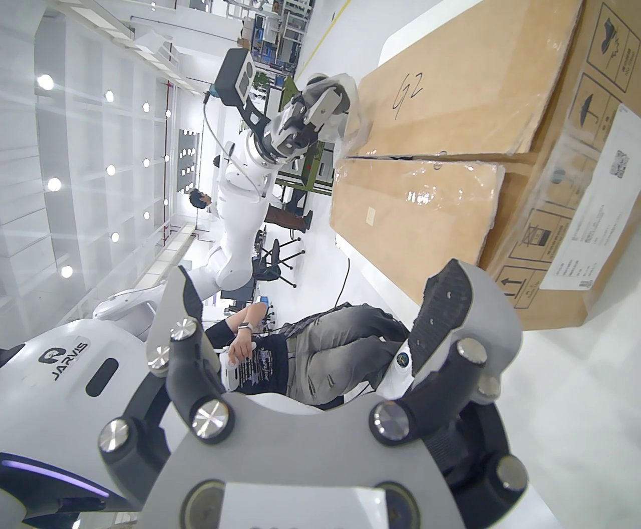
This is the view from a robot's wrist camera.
From this vantage point, how far off is the point at 449,377?
a) 11.1 cm b) 6.4 cm
Answer:
b
Which is closer to where the photo was taken from, the point at 540,393 or the point at 188,401?
a) the point at 188,401 b) the point at 540,393
Answer:
a
i need the depth for the point at 390,140
a) 7.7 cm b) 47.9 cm c) 14.1 cm d) 26.0 cm
Answer:
d
Is the point at 279,367 or is the point at 387,355 the farther one from the camera?
a) the point at 387,355 b) the point at 279,367
Answer:
b
What is the distance between the camera and the point at 371,318?
a) 57.8 cm b) 33.1 cm c) 101.0 cm d) 19.0 cm
Answer:
c
Using depth, how far is the point at 371,318 from the point at 449,377?
a) 715.3 cm b) 99.6 cm c) 370.7 cm d) 192.1 cm
Answer:
b
